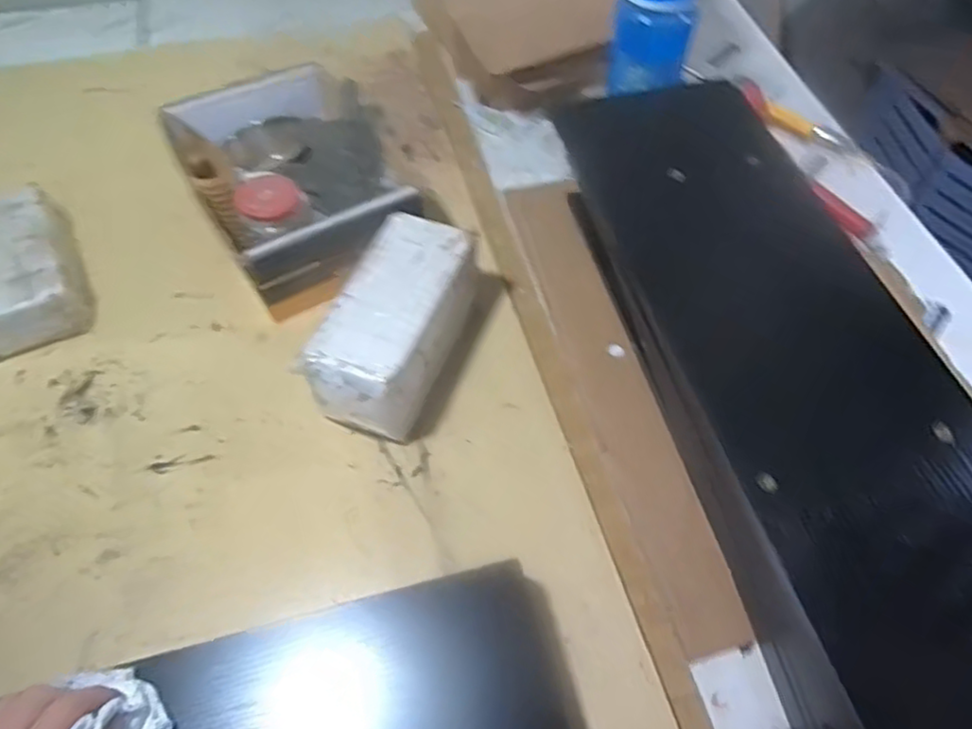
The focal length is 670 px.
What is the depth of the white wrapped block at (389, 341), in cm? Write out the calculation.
Edge pixels: (441, 223), (341, 424)
Physical size ≈ 23.4 cm
Apparent size = √((441 - 341)² + (424 - 223)²) = 225 px
Depth = focal length × physical size / apparent size = 670 × 23.4 / 225 = 69.7 cm
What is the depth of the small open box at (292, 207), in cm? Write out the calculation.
Edge pixels: (203, 94), (330, 298)
Physical size ≈ 29.1 cm
Apparent size = √((330 - 203)² + (298 - 94)²) = 240 px
Depth = focal length × physical size / apparent size = 670 × 29.1 / 240 = 81.2 cm
